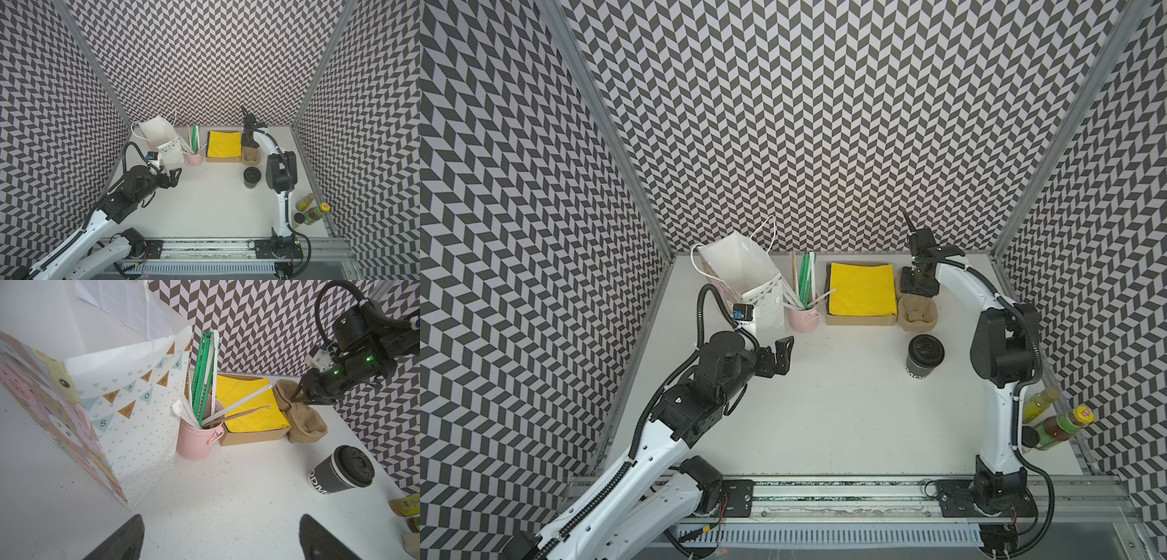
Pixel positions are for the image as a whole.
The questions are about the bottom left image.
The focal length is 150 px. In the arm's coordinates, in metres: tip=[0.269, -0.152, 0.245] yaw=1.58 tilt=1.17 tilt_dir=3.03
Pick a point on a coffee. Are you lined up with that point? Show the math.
Coffee: pixel (341, 470)
Spot straight below the gripper: (181, 555)
Gap right in the image ≈ 0.312 m
Gap up in the image ≈ 0.135 m
Image right, in the arm's axes = (cos(yaw), sin(yaw)) = (cos(1.58), sin(1.58)) = (-0.009, 1.000)
Image up, in the arm's axes = (-sin(yaw), cos(yaw)) = (-1.000, -0.009)
Move = gap right × image right + gap up × image up = 0.312 × (-0.009, 1.000) + 0.135 × (-1.000, -0.009) = (-0.138, 0.311) m
Goal = tip + move = (0.269, -0.152) + (-0.138, 0.311) = (0.131, 0.159) m
Length of the move = √((-0.138)² + 0.311²) = 0.340 m
Lined up (within 0.02 m)? 0.340 ≥ 0.02, so no
